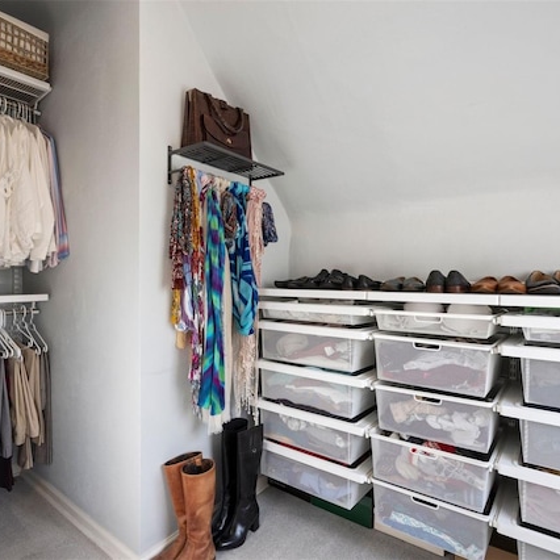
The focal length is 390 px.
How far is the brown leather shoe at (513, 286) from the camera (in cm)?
143.6
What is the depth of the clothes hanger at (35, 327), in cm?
213.3
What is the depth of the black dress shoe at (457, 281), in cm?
154.8
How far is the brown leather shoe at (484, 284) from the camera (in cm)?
149.5
